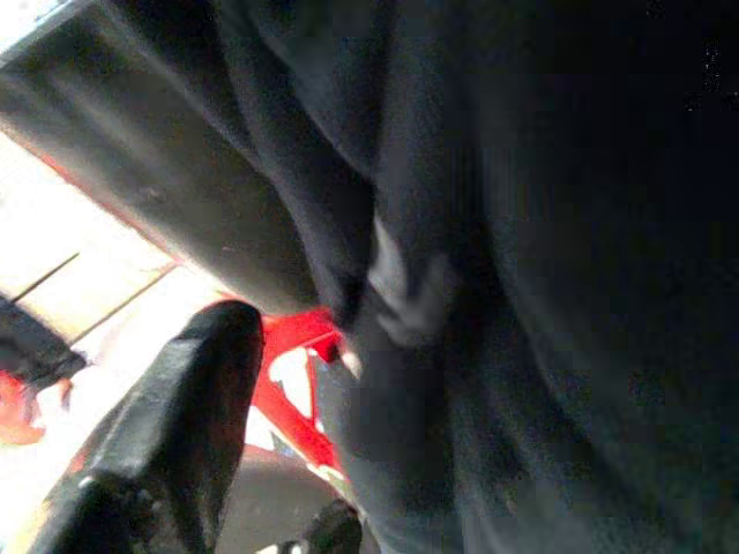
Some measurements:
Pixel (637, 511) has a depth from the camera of 65 millimetres.
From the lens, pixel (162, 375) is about 67 millimetres away.
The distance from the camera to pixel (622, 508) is 66 millimetres.
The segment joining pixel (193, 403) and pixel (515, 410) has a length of 52 millimetres.
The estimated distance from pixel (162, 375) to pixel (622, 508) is 69 millimetres.
